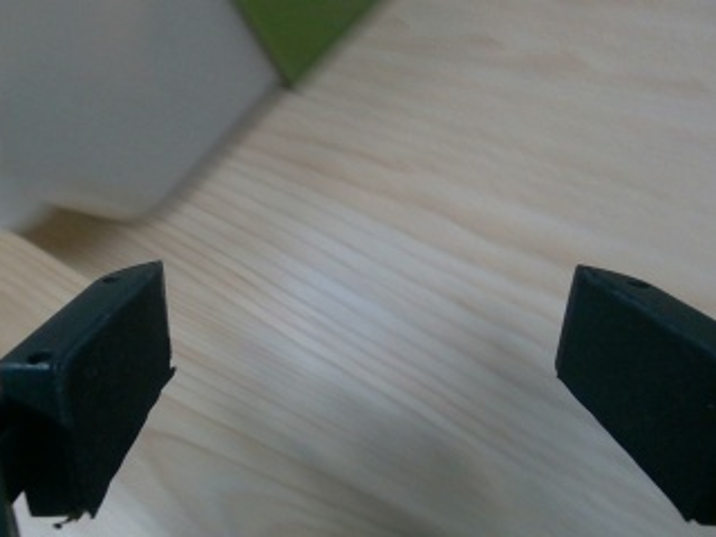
Say the depth of the box located at (86, 101). Measure in cm. No need to be exact. Answer: Roughly 13 cm
Depth check: which is nearer the camera, the point at (271, 274) or the point at (300, 30)? Answer: The point at (271, 274)
Which is nearer to us in this shot, the point at (455, 332) or the point at (296, 175)? Answer: The point at (455, 332)
